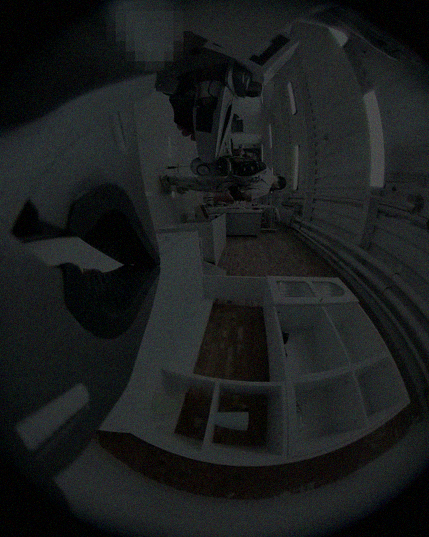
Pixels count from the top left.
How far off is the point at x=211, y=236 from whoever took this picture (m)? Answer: 1.49 m
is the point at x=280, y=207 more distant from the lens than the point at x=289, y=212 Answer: yes
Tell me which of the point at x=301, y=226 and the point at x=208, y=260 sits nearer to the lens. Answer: the point at x=208, y=260
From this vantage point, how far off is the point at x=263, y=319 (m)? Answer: 0.98 m
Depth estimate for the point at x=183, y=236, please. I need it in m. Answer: 0.77 m
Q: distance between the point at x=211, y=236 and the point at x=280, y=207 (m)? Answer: 4.55 m
